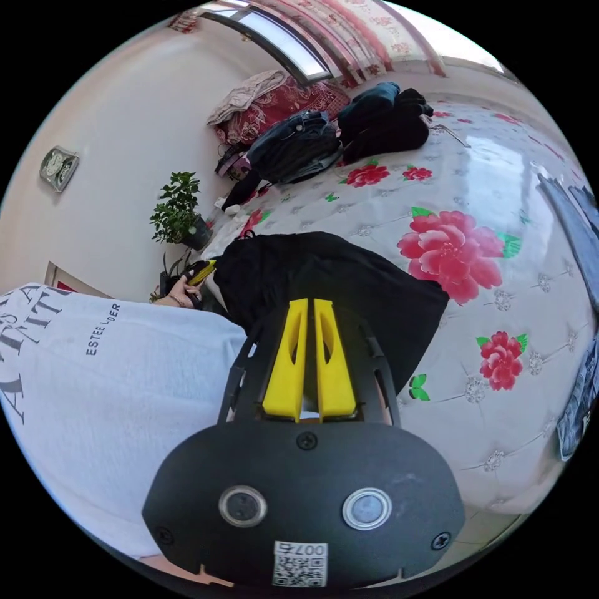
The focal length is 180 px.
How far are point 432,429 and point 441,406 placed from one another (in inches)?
1.40

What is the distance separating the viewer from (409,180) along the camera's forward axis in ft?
1.21

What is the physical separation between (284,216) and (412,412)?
69.8 centimetres

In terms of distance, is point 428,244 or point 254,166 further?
point 254,166

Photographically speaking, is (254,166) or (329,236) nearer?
(329,236)

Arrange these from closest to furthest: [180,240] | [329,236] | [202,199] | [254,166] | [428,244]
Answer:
1. [428,244]
2. [329,236]
3. [254,166]
4. [180,240]
5. [202,199]

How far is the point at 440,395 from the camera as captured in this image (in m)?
0.18

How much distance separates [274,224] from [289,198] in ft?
0.52

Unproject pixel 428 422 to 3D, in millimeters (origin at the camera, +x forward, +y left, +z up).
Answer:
(174, -185, -167)

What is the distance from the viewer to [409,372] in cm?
21.9

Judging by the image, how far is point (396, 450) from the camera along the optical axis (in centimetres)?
3.8

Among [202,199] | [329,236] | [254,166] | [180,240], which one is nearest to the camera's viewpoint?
[329,236]

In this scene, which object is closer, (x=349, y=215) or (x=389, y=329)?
(x=389, y=329)

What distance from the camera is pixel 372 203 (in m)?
0.41

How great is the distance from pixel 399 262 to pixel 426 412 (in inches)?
10.45

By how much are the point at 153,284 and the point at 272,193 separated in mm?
1222

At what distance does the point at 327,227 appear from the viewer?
0.47m

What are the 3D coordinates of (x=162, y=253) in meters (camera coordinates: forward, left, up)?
(1.155, 1.122, 0.428)

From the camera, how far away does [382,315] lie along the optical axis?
262 mm

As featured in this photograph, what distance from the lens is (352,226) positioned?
0.41m

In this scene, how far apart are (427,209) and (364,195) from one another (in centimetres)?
19.9

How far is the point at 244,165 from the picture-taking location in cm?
106.3

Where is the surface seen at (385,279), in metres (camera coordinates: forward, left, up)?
(0.279, -0.150, 0.044)
